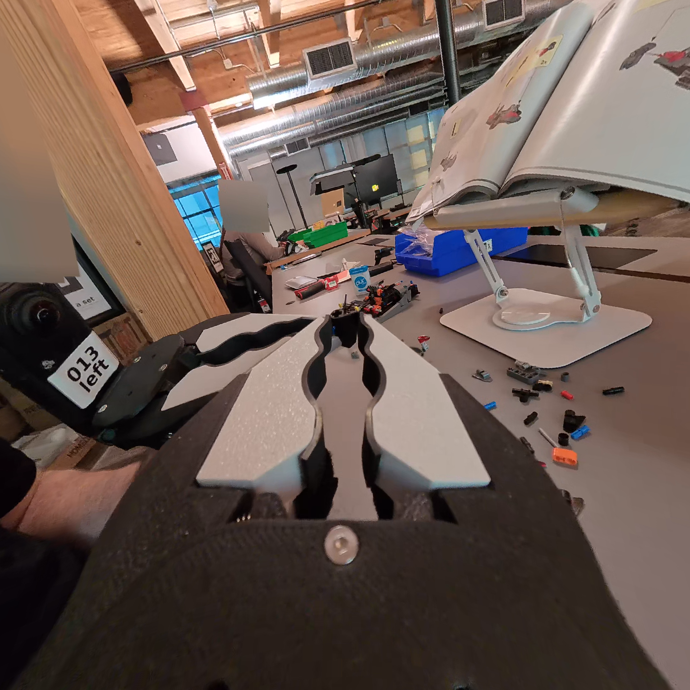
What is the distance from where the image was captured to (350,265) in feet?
3.668

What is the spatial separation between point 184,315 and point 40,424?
272.2cm

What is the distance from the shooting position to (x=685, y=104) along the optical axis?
208mm

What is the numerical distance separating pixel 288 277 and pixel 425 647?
1.551 metres

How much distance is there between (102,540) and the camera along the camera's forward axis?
0.176 feet

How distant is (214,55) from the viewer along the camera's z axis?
13.469 ft

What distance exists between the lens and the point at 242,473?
2.54 inches

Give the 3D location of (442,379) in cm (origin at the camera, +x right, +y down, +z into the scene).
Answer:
(3.1, 1.1, 9.3)

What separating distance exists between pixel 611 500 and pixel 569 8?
473 mm

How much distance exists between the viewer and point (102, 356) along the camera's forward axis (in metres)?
0.188

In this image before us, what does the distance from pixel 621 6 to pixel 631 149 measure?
0.171 m

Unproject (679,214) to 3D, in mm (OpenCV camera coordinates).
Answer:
(3120, -1221, 2698)

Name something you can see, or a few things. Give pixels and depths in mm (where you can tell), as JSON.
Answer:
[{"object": "white stand", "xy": [541, 328], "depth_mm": 394}, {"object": "partly built model", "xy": [388, 297], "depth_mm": 620}, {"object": "wooden post", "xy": [112, 209], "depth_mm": 643}, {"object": "grey table", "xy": [503, 421]}]

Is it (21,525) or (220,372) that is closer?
(220,372)

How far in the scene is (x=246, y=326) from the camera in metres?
0.179

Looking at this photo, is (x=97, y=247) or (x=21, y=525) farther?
(x=97, y=247)

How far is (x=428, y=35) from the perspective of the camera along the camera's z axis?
4.136m

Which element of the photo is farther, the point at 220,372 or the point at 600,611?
the point at 220,372
